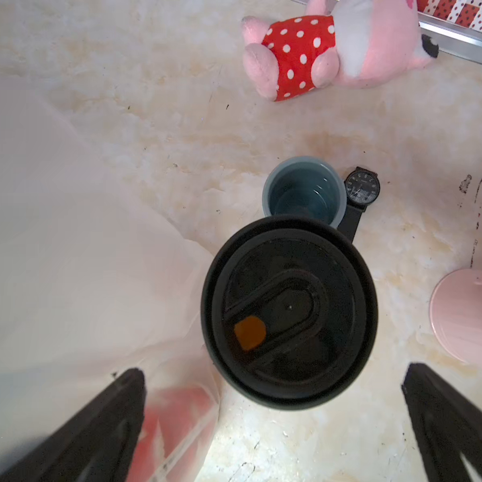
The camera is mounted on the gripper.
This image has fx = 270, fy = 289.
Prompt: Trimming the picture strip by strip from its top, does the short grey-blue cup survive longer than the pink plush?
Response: yes

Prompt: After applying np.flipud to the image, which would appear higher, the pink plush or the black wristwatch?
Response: the black wristwatch

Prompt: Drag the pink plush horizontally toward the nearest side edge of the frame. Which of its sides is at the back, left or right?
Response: left

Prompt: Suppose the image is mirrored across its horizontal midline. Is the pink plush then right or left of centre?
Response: right

